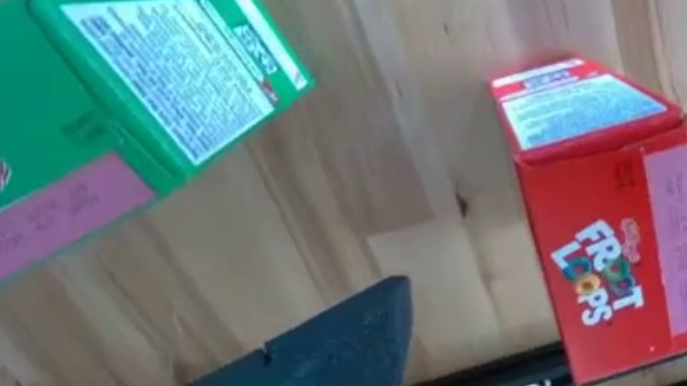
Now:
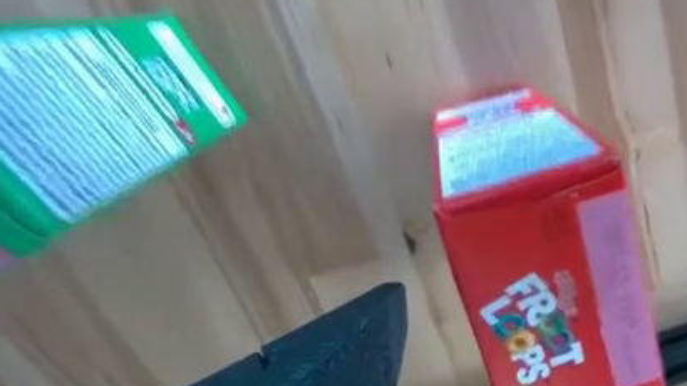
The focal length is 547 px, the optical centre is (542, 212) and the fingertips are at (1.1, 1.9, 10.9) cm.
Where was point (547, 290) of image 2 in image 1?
[613, 236]
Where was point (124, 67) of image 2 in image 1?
[222, 33]
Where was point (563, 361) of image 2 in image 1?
[625, 304]
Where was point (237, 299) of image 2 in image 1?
[301, 256]
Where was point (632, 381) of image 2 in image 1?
[686, 325]
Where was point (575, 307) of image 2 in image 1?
[638, 254]
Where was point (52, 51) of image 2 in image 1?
[170, 16]
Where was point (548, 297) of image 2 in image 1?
[614, 244]
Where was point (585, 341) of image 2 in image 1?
[646, 286]
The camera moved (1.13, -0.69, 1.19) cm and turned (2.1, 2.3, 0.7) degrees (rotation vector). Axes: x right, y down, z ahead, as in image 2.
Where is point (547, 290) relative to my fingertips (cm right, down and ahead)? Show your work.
Same point in image 1: (613, 236)
Lens distortion: small
Without the rotation = (613, 236) rotated by (-2.1, -2.3, -0.7) degrees = (591, 255)
Disparity in x = 591 − 547 = 44 px
Pixels from centre = 591 − 542 = 49 px
Depth = (focal length × move right − pixels from centre × move ahead) / disparity = (547 × 1.13 − 49 × 1.19) / 44 = (618.11 − 58.31) / 44 = 559.8 / 44 = 12.7 cm
Right of the camera = (x − centre x) × depth / focal length = (547 − 542) × 12.7 / 547 = 0.1 cm
Down from the camera = (y − centre y) × depth / focal length = (290 − 212) × 12.7 / 547 = 1.8 cm
Offset = (right, down, depth) − fingertips = (0.1, 1.8, 12.7) − (1.1, 1.9, 10.9) = (-1.0, -0.1, 1.8) cm
Between the fingers? no
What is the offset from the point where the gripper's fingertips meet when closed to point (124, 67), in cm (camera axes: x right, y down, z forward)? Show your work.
Same point in image 1: (222, 33)
Lens distortion: small
Without the rotation = (222, 33) rotated by (-2.1, -2.3, -0.7) degrees = (194, 55)
Disparity in x = 194 − 124 = 70 px
Pixels from centre = 194 − 542 = -348 px
Depth = (focal length × move right − pixels from centre × move ahead) / disparity = (547 × 1.13 − (-348) × 1.19) / 70 = (618.11 − (-414.12)) / 70 = 1032.23 / 70 = 14.7 cm
Right of the camera ≈ -11.4 cm
Down from the camera ≈ -3.9 cm
Offset = (right, down, depth) − fingertips = (-11.4, -3.9, 14.7) − (1.1, 1.9, 10.9) = (-12.5, -5.8, 3.8) cm
Between the fingers? no
